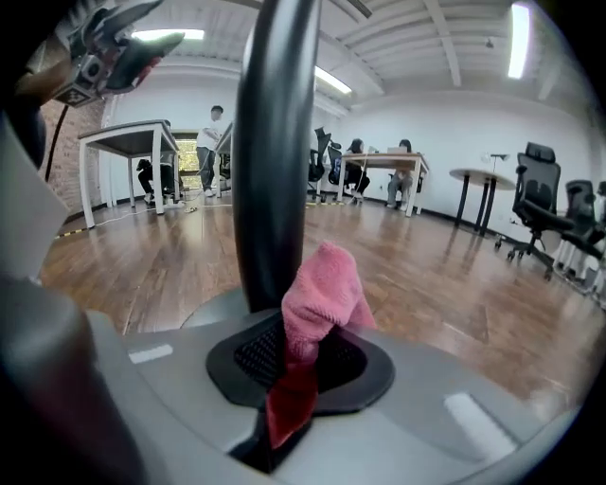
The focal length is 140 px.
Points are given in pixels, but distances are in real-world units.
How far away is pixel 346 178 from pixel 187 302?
2552 millimetres

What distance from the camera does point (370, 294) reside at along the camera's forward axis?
0.282 meters

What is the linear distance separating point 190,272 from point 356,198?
101.59 inches

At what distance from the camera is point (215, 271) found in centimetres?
32.1

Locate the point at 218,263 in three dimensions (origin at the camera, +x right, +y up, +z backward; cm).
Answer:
(-23.5, -7.0, -35.5)

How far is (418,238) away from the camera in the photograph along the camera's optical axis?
27.33 inches

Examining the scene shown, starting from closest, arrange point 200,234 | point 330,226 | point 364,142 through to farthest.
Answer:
point 200,234 → point 330,226 → point 364,142

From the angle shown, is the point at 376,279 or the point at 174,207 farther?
the point at 174,207

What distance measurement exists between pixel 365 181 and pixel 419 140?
154.1cm

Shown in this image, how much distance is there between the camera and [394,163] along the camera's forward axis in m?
1.650

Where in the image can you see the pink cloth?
(319, 284)

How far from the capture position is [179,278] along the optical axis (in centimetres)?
27.4

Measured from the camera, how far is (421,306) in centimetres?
23.6

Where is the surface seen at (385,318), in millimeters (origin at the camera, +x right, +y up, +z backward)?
(147, -145, -217)

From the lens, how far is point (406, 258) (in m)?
0.453

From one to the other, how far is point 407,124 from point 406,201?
71.01 inches

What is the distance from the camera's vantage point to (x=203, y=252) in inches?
15.91

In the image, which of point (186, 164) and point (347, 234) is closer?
point (347, 234)
